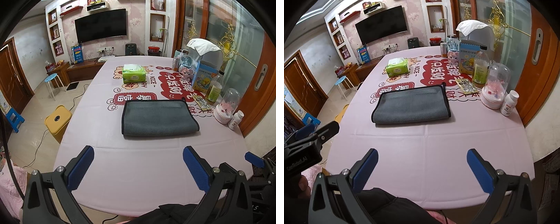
The actual distance between the grey towel seen at (x=159, y=117) and the green tissue pack seen at (x=133, y=73) is close to 0.31 m.
Looking through the camera, the green tissue pack seen at (x=133, y=73) is about 0.57 m away.
The estimated depth of the blister pack seen at (x=202, y=102) from the camera is 0.49 m.
The depth of the yellow stool seen at (x=58, y=119) is 0.82 m.
As for the spot at pixel (x=47, y=129) and the grey towel seen at (x=159, y=117), the farther away is the spot at pixel (x=47, y=129).
